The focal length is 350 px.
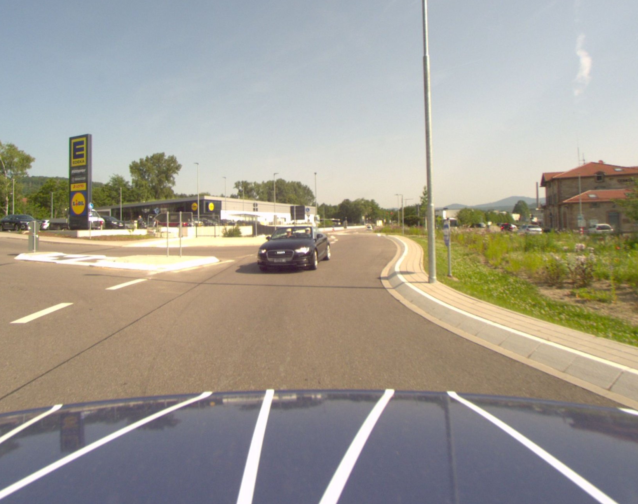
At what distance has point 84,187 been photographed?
2612 cm

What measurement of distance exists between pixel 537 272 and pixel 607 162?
215ft

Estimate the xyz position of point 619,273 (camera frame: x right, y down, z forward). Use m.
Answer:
(5.50, 0.33, 7.54)

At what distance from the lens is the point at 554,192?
63634 millimetres

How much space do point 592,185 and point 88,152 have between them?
6701 centimetres

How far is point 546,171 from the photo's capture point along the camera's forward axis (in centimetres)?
6562

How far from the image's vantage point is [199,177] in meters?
42.0

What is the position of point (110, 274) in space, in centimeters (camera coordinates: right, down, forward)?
(-704, 77, 1113)

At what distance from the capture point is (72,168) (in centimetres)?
2651

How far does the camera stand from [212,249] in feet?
66.9

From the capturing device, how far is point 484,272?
1001 centimetres

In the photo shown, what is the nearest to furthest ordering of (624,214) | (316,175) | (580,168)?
(624,214) → (316,175) → (580,168)

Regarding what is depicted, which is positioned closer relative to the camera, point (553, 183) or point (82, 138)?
point (82, 138)

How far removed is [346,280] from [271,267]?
221 centimetres

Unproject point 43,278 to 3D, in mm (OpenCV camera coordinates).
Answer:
(-8741, 857, 10213)

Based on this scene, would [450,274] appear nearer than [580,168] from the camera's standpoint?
Yes

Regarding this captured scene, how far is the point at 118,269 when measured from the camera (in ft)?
38.4

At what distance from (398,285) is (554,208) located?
6734 centimetres

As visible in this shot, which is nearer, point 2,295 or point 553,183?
point 2,295

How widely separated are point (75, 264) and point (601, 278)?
53.8 ft

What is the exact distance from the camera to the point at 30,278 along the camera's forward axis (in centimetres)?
1025

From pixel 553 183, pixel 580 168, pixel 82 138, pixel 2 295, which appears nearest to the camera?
pixel 2 295

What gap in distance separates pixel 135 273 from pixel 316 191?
25755 millimetres
